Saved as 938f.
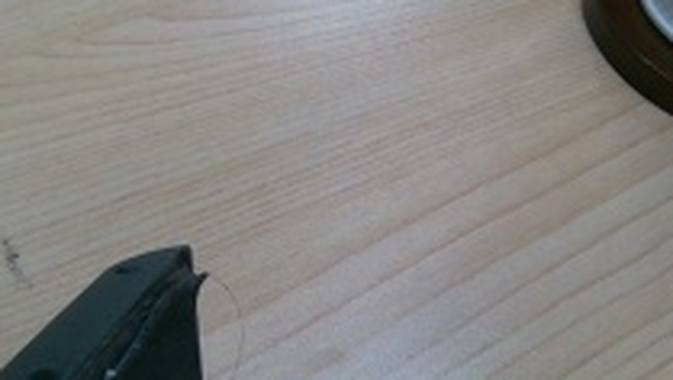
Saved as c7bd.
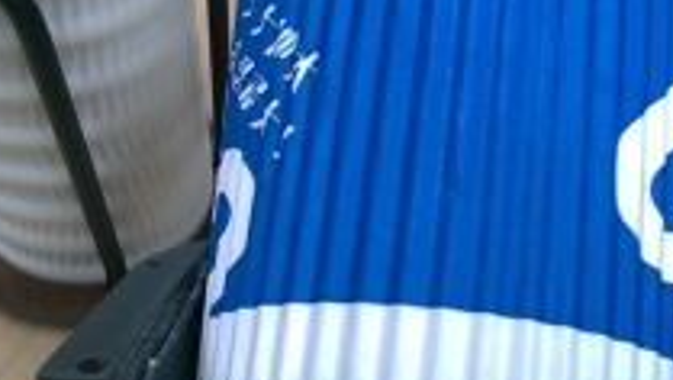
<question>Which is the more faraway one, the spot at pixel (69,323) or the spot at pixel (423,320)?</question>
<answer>The more distant is the spot at pixel (69,323).</answer>
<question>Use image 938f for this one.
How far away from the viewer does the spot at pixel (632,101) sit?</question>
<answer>The spot at pixel (632,101) sits about 216 millimetres away.</answer>
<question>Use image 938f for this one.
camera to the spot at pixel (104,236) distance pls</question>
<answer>Its depth is about 176 millimetres.</answer>
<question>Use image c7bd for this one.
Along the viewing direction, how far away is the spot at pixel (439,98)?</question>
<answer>66 millimetres, roughly.</answer>
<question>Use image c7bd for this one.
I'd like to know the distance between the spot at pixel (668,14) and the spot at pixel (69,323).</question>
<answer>Approximately 202 millimetres.</answer>
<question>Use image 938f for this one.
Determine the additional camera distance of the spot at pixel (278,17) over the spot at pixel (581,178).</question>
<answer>Something like 31 millimetres.</answer>
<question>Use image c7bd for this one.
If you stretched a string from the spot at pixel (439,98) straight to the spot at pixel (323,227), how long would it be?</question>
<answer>Approximately 16 millimetres.</answer>
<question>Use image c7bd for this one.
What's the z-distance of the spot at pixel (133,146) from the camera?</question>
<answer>About 198 millimetres.</answer>
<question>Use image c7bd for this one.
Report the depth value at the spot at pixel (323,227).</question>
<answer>Around 67 millimetres.</answer>
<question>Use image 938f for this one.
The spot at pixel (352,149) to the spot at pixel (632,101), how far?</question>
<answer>Looks like 91 millimetres.</answer>
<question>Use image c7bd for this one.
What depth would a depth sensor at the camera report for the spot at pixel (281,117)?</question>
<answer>The depth is 72 millimetres.</answer>
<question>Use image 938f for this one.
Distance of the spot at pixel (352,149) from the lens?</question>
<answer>The depth is 197 millimetres.</answer>
